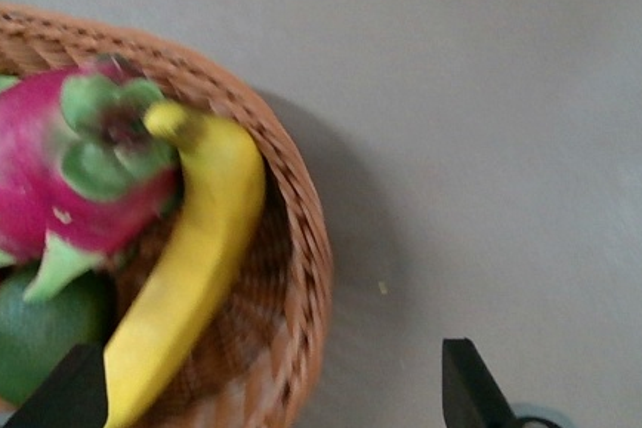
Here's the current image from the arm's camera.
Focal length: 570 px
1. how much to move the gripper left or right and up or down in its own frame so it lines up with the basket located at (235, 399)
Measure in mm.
Aligning the claw with the basket located at (235, 399) in the end effector's frame takes 26 mm to the left and 76 mm down.
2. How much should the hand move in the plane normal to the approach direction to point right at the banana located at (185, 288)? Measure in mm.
In the tool frame, pointing the fingers straight at the banana located at (185, 288) calls for a shift of 52 mm to the left and 24 mm down.
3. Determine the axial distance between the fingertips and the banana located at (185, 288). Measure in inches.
4.8 in along the approach axis.
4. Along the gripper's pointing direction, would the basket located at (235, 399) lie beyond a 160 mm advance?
Nope
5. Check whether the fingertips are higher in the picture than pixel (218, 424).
Yep.
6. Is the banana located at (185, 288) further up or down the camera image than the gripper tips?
In the camera image, the banana located at (185, 288) appears further up.
